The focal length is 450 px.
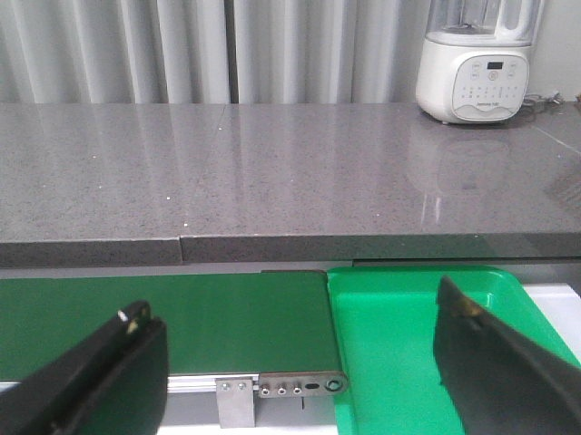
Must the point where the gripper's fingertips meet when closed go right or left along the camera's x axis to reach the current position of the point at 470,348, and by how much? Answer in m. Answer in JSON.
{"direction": "right", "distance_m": 0.036}

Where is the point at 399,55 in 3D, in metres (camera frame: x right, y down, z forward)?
(0.279, -0.377, 1.118)

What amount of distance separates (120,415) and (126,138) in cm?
88.0

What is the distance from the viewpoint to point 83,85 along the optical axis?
1121 mm

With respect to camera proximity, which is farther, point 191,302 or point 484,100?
point 484,100

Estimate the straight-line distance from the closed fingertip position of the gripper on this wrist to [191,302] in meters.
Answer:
0.401

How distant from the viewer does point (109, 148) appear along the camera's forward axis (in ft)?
2.782

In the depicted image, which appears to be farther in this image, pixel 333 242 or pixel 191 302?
pixel 333 242

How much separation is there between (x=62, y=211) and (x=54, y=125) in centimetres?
43.4

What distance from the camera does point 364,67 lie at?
1.141 metres

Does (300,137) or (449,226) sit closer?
(449,226)

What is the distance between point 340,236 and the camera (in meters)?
0.577

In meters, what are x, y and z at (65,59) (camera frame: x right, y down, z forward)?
(-0.545, -0.363, 1.108)

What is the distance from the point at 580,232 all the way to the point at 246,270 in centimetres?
43.9

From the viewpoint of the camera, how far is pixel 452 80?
0.914 meters

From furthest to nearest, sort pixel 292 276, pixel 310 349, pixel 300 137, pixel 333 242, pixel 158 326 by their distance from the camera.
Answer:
pixel 300 137 → pixel 333 242 → pixel 292 276 → pixel 310 349 → pixel 158 326

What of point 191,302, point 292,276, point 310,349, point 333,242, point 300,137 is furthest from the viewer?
point 300,137

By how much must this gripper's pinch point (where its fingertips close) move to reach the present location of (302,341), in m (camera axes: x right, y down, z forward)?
(0.012, 0.102, 0.330)

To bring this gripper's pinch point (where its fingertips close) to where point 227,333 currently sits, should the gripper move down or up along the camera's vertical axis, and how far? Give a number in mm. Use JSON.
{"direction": "down", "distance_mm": 96}

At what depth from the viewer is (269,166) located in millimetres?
778

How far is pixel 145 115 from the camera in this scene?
103.9 cm

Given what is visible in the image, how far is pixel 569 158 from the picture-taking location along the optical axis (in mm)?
820

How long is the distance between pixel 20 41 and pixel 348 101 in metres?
0.795

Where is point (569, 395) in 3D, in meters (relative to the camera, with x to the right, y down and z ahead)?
(0.043, 0.029, 0.069)

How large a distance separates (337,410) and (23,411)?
15.74 inches

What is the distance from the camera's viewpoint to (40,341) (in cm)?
44.4

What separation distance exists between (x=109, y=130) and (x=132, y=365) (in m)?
0.932
